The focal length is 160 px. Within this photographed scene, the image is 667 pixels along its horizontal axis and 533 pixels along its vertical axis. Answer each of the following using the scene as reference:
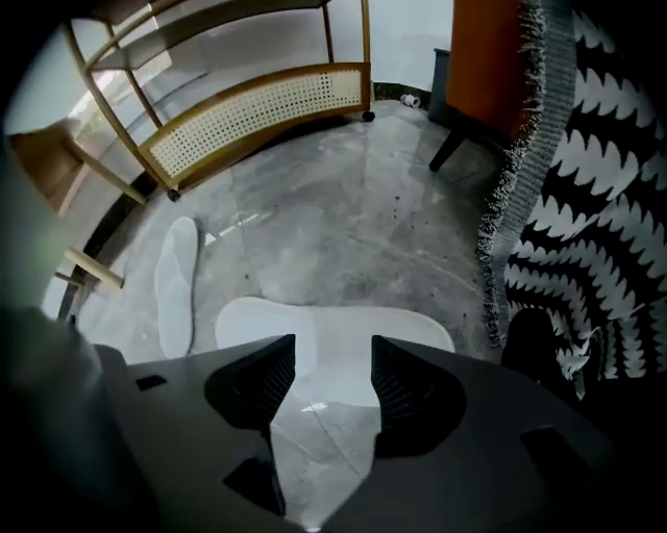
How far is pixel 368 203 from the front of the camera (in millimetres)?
259

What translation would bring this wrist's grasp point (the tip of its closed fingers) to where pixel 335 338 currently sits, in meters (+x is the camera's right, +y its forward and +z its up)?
(0.007, 0.065, -0.035)

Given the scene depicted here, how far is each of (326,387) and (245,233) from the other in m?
0.259

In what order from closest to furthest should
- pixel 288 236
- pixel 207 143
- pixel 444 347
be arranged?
pixel 444 347, pixel 288 236, pixel 207 143

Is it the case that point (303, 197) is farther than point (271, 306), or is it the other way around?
point (303, 197)

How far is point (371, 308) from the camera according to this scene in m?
0.184

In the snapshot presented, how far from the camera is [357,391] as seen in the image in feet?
0.487

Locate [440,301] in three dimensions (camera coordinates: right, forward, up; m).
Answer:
(0.138, 0.182, -0.051)

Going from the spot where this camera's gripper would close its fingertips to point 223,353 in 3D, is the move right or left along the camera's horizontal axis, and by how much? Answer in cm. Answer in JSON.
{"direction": "left", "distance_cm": 4.1}

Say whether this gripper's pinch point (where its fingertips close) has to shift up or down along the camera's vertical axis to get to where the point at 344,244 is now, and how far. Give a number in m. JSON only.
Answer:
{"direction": "up", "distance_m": 0.079}

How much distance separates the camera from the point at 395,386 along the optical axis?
6.4cm

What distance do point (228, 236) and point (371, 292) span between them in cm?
25.5

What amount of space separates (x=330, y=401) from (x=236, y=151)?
0.556 metres

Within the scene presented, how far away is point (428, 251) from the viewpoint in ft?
0.701

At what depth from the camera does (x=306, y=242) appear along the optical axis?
232mm

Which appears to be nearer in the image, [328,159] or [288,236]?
[288,236]

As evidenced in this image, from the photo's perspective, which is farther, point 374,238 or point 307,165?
point 307,165

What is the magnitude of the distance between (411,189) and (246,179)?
364mm

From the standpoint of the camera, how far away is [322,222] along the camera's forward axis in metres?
0.247

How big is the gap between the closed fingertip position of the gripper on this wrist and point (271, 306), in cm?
10.9

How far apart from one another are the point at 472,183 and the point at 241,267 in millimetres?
512

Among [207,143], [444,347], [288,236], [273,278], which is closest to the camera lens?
[444,347]

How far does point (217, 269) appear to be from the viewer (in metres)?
0.222

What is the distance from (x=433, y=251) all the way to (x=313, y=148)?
1.233 feet

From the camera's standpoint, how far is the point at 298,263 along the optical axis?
0.713ft

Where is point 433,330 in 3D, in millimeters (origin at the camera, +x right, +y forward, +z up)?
(119, 165, -83)

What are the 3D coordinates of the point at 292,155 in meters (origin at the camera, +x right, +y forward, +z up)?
(-0.108, 0.350, 0.270)
